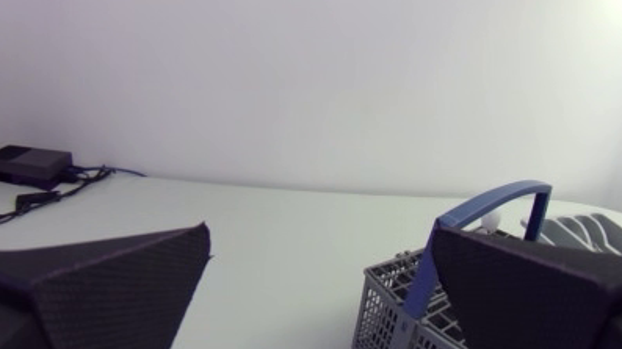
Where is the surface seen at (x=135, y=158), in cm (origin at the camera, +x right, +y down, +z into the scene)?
(-41.8, -3.1, 77.4)

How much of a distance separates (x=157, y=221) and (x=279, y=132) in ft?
1.06

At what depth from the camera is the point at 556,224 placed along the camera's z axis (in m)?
0.58

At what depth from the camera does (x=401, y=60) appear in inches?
28.43

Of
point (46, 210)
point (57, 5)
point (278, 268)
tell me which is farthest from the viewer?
point (57, 5)

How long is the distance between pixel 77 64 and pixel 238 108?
1.384 ft

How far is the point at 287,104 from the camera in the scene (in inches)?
29.40

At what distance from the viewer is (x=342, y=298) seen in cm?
46.7

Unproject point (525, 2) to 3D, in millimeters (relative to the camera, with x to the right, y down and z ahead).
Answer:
(525, -410, 675)

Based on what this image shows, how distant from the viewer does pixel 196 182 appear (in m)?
0.79

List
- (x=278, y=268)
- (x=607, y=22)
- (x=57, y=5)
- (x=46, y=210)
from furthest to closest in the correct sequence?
(x=607, y=22), (x=57, y=5), (x=46, y=210), (x=278, y=268)

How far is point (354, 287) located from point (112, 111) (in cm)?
65.4

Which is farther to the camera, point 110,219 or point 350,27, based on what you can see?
point 350,27

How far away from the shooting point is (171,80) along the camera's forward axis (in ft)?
2.34

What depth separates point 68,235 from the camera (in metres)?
0.51

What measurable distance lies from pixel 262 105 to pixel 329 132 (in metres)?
0.16

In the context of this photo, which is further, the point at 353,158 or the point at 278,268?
the point at 353,158

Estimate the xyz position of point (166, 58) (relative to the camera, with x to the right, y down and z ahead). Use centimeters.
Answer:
(-31.5, -24.6, 69.6)

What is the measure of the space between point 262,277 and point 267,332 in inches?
4.42

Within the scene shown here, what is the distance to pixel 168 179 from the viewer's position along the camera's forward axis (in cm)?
79.3

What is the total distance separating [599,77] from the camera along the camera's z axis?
2.456ft

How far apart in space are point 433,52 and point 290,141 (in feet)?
1.23

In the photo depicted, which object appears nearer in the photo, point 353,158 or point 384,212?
point 384,212
